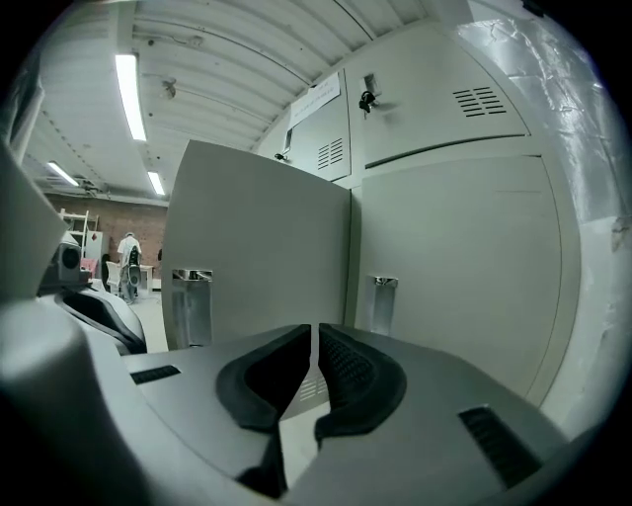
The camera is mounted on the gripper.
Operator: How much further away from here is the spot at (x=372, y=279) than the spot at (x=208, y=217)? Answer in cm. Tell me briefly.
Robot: 6.6 centimetres.
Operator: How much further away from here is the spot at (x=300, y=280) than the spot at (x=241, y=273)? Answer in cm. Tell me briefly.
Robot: 4.3 centimetres.
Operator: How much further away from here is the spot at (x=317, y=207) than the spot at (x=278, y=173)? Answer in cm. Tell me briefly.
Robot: 3.4 centimetres.
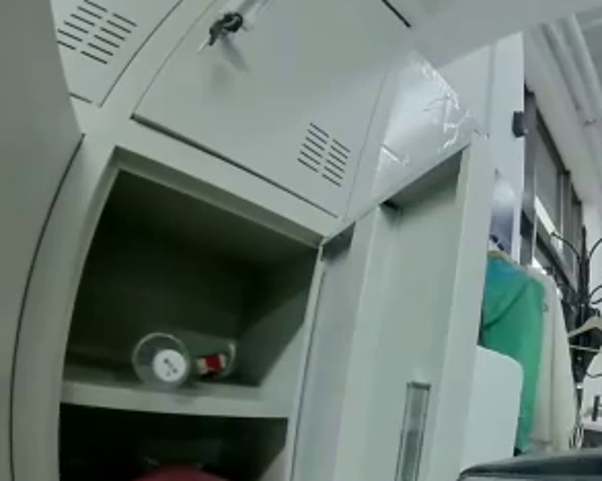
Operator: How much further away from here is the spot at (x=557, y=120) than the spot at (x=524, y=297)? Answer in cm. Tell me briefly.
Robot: 244.8 centimetres.
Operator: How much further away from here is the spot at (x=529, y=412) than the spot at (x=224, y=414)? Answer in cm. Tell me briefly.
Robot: 36.3 centimetres.
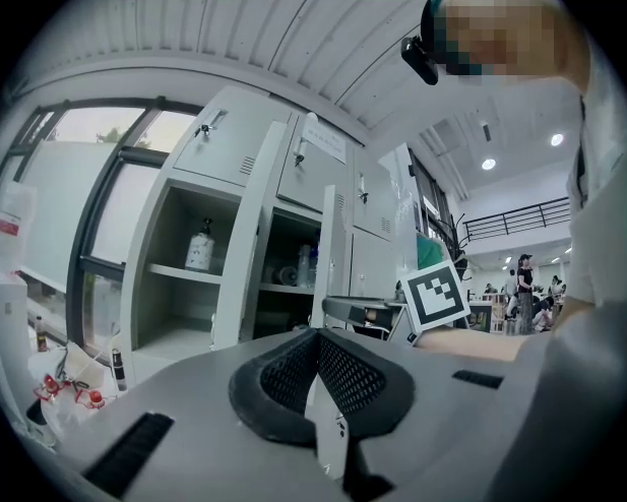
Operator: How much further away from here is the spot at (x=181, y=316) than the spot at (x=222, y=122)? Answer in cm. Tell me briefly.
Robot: 16.6 centimetres.
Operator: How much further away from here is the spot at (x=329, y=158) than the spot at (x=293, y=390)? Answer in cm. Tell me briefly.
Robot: 47.4 centimetres.
